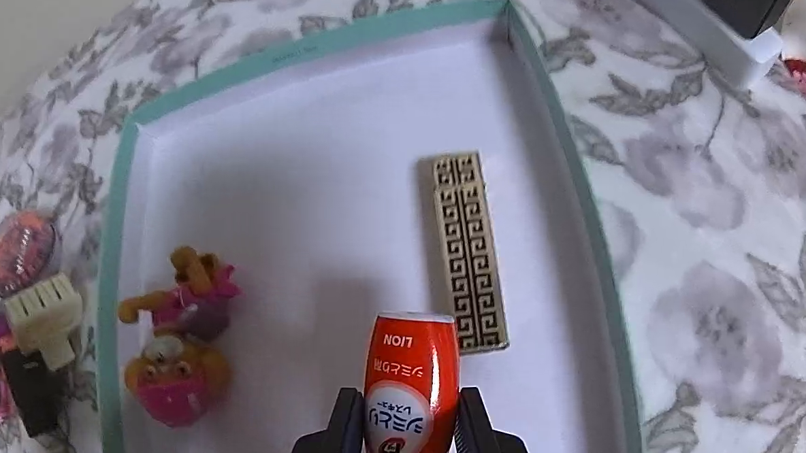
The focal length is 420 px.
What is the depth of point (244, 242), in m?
0.19
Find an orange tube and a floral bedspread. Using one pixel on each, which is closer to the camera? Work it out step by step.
Orange tube: pixel (413, 364), depth ≈ 10.7 cm
Floral bedspread: pixel (734, 230), depth ≈ 15.1 cm
Compare the depths: 10.7 < 15.1
Answer: orange tube
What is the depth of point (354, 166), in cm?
18.9
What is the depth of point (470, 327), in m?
0.15
